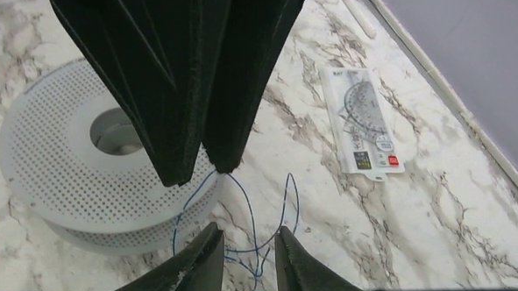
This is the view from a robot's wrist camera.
How far is the perforated disc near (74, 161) in front of your fingers, counting only the gripper's forward direction? -> 5.0 inches.
From the jaws, how far left or right is the perforated disc? -> Maybe 6.0 inches left.
